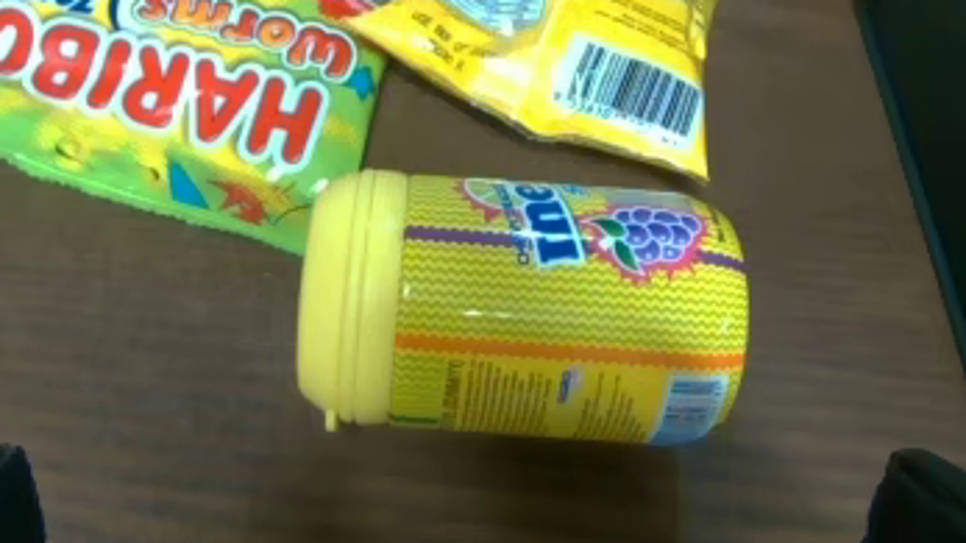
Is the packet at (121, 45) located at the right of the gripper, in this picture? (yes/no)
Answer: No.
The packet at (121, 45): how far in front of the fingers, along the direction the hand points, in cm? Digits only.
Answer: 18.1
